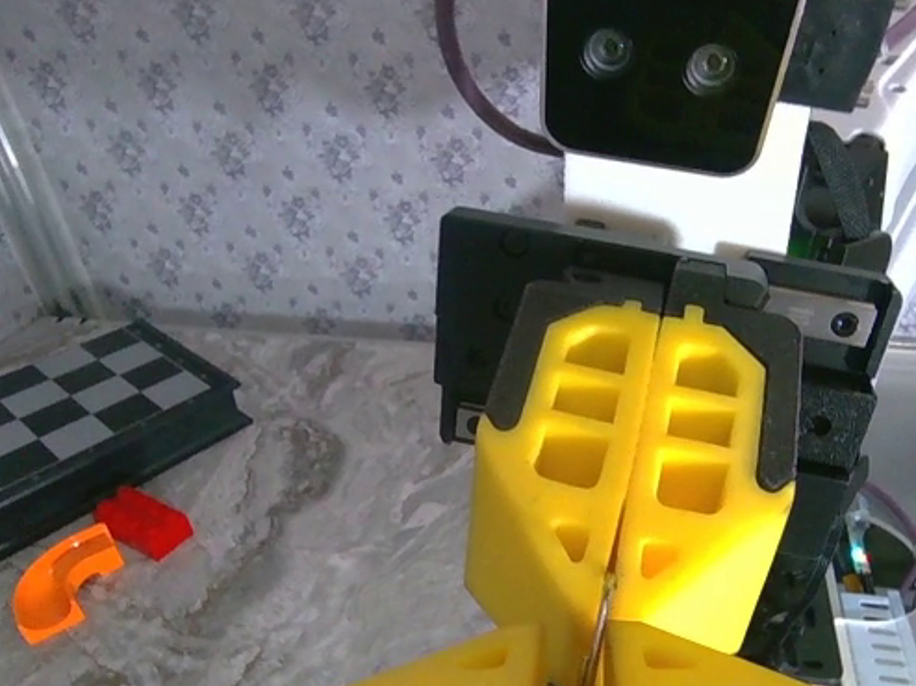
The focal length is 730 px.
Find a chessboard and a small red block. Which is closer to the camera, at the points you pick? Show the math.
Chessboard: at (63, 429), depth ≈ 55.8 cm
Small red block: at (138, 520), depth ≈ 50.7 cm
Compare the depths: 50.7 < 55.8
Closer: small red block
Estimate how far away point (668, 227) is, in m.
0.168
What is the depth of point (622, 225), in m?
0.170
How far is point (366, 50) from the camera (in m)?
0.658
